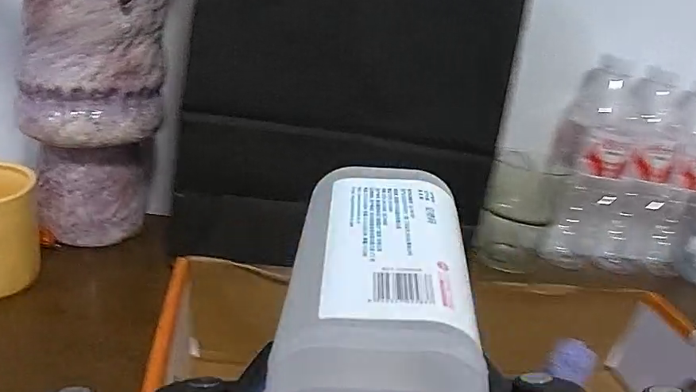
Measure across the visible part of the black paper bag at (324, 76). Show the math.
Physical size ≈ 25.1 cm
Edge pixels: (186, 50), (505, 112)
Size in the image = √((505 − 186)² + (112 − 50)²) = 325 px
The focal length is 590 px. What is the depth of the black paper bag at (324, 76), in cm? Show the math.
Distance = focal length × physical size ÷ size in the image = 590 × 25.1 ÷ 325 = 45.6 cm
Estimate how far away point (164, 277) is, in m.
0.451
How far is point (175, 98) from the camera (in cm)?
51.1
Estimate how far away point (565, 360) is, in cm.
32.9
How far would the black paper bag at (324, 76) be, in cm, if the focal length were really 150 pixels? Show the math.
Distance = focal length × physical size ÷ size in the image = 150 × 25.1 ÷ 325 = 11.6 cm
